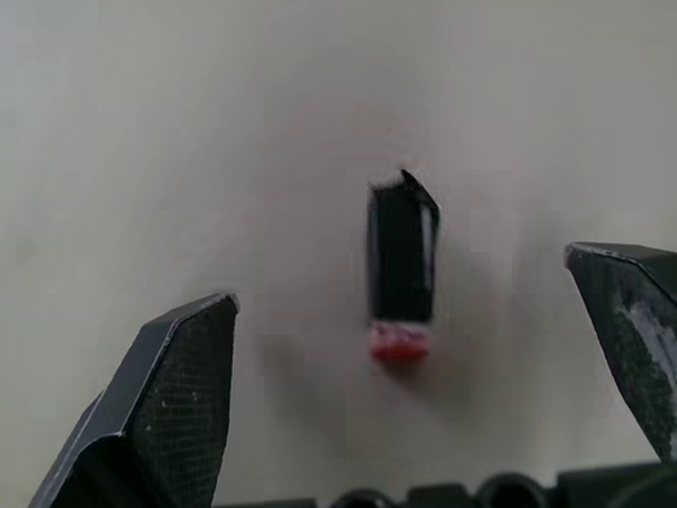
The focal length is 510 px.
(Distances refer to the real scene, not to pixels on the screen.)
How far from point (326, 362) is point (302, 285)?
0.062 feet

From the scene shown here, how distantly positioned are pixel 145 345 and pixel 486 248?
3.17 inches

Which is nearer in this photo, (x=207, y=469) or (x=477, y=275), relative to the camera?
(x=207, y=469)

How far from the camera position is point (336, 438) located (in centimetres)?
10.7

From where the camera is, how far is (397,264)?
4.26 inches

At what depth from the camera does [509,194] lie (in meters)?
0.127

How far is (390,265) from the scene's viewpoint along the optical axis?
108 millimetres

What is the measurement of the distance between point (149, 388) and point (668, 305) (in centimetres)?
7.1

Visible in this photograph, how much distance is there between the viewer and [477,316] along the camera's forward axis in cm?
11.6

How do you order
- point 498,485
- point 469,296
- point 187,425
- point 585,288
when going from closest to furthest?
point 498,485
point 187,425
point 585,288
point 469,296

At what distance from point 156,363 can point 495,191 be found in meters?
0.092

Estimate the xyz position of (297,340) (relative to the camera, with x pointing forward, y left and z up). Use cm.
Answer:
(11.4, 0.9, -2.0)

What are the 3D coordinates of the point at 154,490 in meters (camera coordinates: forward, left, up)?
(0.064, 0.023, -0.030)

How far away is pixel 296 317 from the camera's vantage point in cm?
11.7

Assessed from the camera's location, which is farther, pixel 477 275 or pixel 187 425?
pixel 477 275

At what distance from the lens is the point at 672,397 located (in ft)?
0.225

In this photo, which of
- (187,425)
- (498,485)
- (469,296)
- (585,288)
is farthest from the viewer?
(469,296)

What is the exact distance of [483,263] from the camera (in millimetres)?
120

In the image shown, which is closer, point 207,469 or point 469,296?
point 207,469

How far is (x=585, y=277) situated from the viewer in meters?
0.095

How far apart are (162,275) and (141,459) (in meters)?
0.065

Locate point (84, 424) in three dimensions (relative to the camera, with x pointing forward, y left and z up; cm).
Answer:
(6.2, 3.2, -2.1)

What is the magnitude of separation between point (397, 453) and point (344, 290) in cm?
3.8
